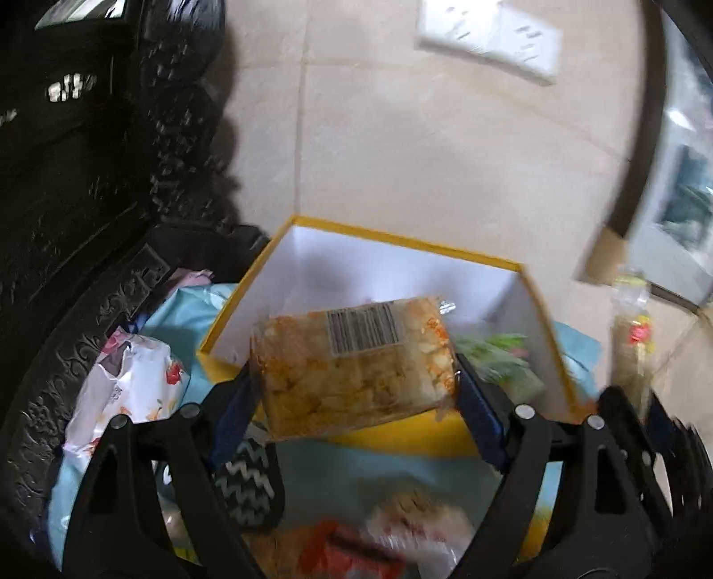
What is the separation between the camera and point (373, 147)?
30.9cm

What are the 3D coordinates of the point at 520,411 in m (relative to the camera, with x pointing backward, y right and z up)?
(-0.068, 0.052, -0.040)

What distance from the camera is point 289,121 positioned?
0.977 ft

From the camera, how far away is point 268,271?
29.7cm

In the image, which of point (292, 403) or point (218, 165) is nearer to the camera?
point (292, 403)

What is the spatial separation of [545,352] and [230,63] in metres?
0.522

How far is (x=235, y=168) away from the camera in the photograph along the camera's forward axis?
0.344 m

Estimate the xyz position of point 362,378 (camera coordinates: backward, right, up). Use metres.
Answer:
(-0.097, 0.003, -0.035)

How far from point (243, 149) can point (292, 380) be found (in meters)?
0.347

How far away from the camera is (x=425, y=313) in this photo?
0.356 ft

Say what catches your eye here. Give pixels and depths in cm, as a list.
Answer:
- desk [379, 467]: 23.0 cm
- yellow box [446, 434]: 18.7 cm
- green packet [499, 351]: 26.7 cm

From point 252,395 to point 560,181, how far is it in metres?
0.419

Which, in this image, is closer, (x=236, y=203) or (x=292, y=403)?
(x=292, y=403)

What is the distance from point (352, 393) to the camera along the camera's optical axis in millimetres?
95

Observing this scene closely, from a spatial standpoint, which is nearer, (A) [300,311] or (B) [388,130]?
(B) [388,130]

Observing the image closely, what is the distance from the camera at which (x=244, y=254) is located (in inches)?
12.88

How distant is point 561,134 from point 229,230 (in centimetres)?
45.7

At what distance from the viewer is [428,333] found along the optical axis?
0.105 meters
